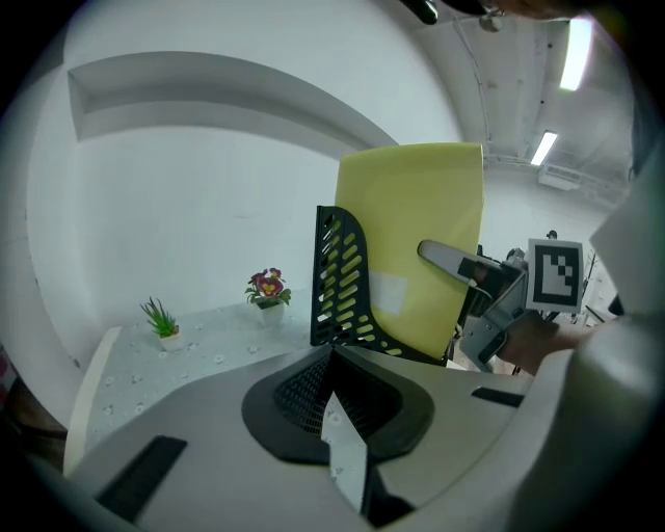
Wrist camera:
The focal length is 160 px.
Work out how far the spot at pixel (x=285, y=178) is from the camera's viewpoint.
The spot at pixel (x=285, y=178) sits about 52 cm away.
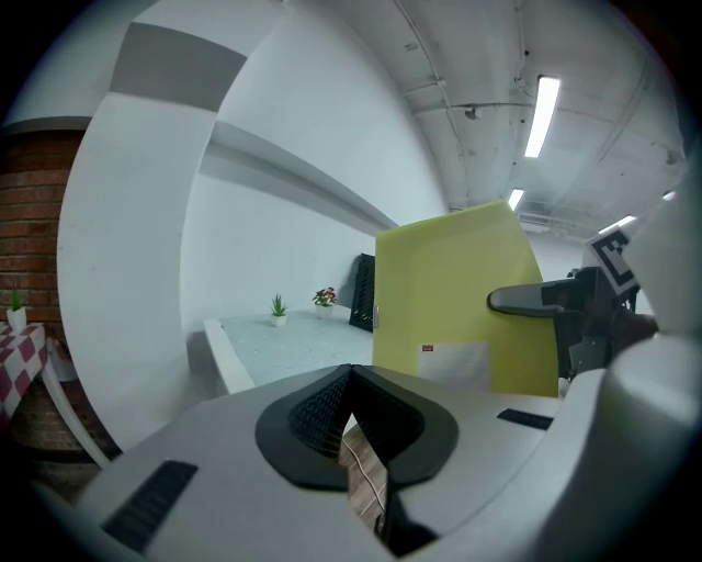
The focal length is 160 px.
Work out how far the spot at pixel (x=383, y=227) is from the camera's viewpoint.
The spot at pixel (x=383, y=227) sits about 156 cm away.
